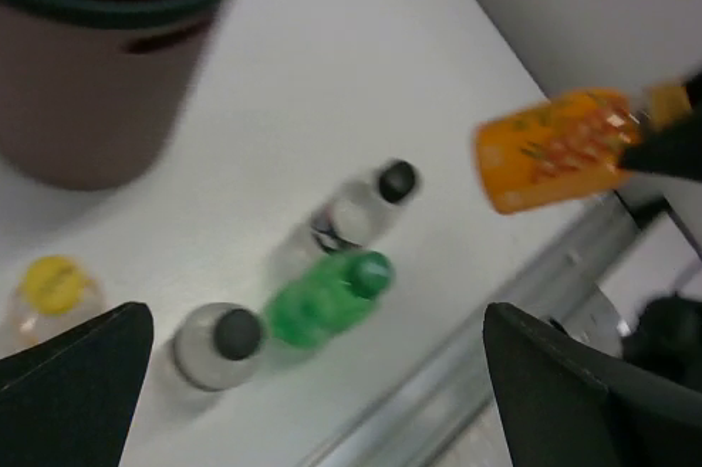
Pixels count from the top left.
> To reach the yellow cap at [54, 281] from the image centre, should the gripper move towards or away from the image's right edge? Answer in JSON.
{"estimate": "away from"}
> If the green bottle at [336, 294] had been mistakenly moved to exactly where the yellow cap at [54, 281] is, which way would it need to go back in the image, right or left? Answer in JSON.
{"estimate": "right"}
